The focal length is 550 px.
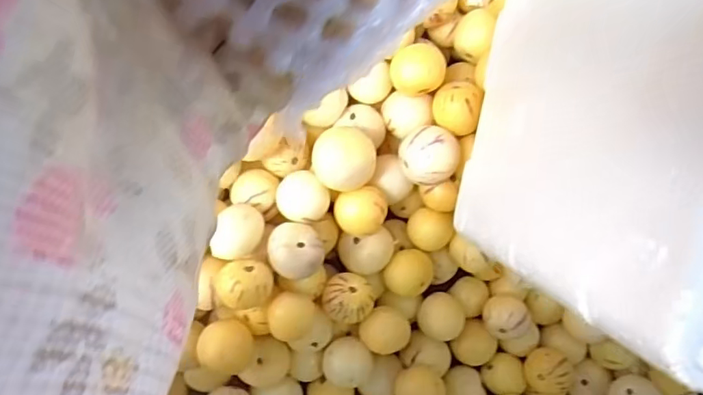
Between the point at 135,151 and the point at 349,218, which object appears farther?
the point at 349,218

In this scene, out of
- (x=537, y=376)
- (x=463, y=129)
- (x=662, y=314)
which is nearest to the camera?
(x=662, y=314)

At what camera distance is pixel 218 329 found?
18.87 inches

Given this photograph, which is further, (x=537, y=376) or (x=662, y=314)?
(x=537, y=376)

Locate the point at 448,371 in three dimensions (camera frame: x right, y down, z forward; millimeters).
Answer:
(100, 178, 558)

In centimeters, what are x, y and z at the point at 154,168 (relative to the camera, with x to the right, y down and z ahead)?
(-2.8, -0.4, 7.7)

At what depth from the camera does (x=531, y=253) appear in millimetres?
305

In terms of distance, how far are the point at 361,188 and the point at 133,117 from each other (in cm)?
41.0

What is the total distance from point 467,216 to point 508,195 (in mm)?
75

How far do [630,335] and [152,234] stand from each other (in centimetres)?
19.5

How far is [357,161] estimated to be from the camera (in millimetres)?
462

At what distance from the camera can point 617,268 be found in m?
0.225

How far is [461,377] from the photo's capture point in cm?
56.1

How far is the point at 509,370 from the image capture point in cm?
56.2

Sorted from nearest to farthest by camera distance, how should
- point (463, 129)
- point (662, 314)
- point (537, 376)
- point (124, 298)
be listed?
1. point (124, 298)
2. point (662, 314)
3. point (463, 129)
4. point (537, 376)

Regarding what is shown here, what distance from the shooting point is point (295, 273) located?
18.50 inches

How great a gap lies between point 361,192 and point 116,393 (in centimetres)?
42.6

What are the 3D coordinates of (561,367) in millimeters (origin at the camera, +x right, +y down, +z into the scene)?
(203, 164, 528)

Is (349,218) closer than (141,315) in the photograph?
No

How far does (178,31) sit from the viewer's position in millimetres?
94

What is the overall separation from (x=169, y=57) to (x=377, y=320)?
0.454 meters

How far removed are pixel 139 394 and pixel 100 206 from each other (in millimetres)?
23

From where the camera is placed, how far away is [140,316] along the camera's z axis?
0.066 meters
